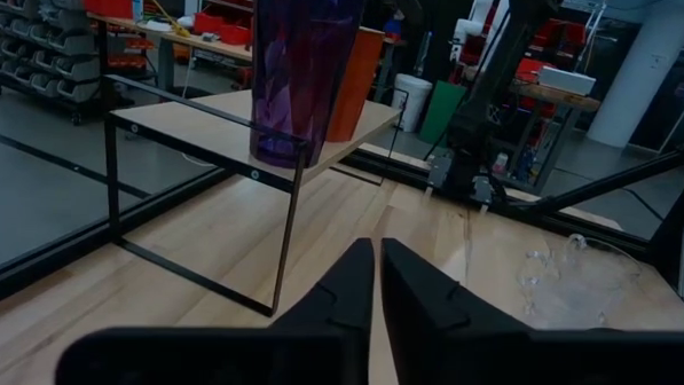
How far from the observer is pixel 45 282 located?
1.125ft

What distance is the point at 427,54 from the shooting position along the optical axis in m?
3.792

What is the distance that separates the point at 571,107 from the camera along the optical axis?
2.259 metres

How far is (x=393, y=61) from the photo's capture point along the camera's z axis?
3890 millimetres

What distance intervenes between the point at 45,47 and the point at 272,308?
3.896 meters

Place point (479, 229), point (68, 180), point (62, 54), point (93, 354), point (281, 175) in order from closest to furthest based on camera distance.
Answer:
1. point (93, 354)
2. point (281, 175)
3. point (479, 229)
4. point (68, 180)
5. point (62, 54)

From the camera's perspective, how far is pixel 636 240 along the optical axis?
66.5 cm

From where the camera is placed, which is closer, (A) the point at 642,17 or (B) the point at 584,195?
(B) the point at 584,195

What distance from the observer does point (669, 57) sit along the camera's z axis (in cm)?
400.6

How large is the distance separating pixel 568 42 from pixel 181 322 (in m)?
3.643

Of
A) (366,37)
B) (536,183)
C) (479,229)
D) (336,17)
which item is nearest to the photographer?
(336,17)

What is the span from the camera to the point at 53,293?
33.3cm

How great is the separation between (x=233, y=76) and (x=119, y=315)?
4290 millimetres

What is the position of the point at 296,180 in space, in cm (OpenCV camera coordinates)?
(-3.6, -1.0, 29.8)

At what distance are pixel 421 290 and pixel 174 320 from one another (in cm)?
32.7

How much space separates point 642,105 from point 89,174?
5.490m

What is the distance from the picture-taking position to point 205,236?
0.457m

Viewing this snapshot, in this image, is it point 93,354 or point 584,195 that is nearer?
point 93,354

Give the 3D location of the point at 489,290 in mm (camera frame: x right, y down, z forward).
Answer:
(193, 128, 478)

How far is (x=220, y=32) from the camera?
2.797 metres

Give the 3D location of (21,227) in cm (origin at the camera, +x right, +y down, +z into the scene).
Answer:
(-157.0, 17.1, 182.3)

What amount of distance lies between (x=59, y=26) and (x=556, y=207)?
12.299 feet

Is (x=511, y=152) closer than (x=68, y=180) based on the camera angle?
No
